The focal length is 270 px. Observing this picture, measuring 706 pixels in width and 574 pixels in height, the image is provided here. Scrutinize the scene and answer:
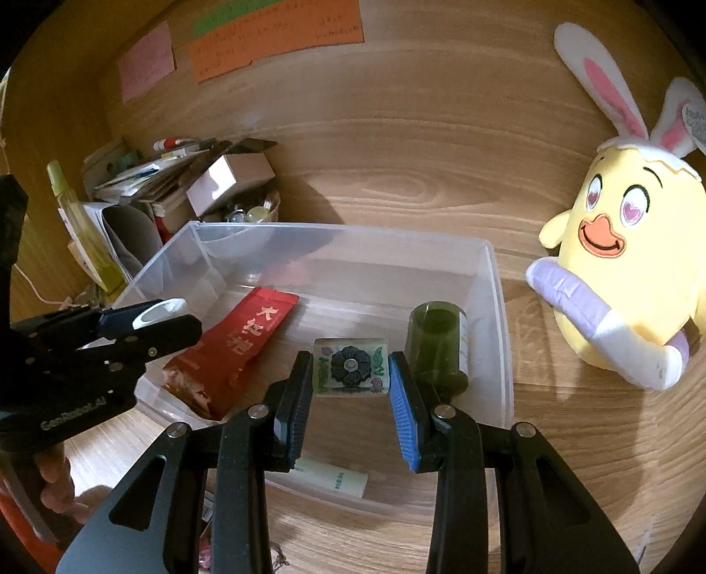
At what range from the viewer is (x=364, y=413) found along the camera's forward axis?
0.542 ft

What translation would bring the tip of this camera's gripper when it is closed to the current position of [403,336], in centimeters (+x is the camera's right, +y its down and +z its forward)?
(4.1, -0.3, 7.5)

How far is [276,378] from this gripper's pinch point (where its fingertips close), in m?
0.08

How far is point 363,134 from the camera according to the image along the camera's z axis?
0.23 metres

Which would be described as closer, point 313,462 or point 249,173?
point 313,462

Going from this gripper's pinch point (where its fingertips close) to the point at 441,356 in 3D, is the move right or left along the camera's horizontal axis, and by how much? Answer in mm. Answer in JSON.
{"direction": "right", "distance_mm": 52}

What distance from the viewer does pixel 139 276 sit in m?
0.17

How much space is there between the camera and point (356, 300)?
9.07 inches

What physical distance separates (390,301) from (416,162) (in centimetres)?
13.5

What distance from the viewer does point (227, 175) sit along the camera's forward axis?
0.22 m

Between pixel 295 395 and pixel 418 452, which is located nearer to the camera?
pixel 418 452

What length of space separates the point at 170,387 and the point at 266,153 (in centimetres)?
25.5

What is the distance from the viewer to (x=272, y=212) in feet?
0.86

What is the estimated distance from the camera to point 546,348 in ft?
0.58

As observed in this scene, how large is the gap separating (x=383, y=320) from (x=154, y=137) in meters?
0.41

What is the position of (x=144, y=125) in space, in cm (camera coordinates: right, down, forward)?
(-31.1, -25.6, 26.7)

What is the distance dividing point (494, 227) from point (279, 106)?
10.04 inches

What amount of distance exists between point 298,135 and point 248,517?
296 millimetres

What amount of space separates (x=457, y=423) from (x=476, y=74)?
9.71 inches

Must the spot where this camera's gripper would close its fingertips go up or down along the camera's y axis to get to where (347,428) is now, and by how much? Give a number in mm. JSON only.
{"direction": "down", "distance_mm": 50}

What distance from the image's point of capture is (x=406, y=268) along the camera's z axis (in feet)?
0.63

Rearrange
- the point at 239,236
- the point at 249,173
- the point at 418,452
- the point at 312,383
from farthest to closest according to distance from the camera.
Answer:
the point at 249,173, the point at 239,236, the point at 312,383, the point at 418,452

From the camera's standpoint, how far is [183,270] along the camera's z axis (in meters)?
0.22

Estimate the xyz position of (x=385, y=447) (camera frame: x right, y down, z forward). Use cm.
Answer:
(2.3, 9.5, 14.7)

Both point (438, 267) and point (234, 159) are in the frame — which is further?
point (234, 159)

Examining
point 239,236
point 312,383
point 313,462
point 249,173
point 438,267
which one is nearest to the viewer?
point 312,383

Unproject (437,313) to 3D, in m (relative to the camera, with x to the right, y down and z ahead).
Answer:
(0.057, 0.013, 0.166)
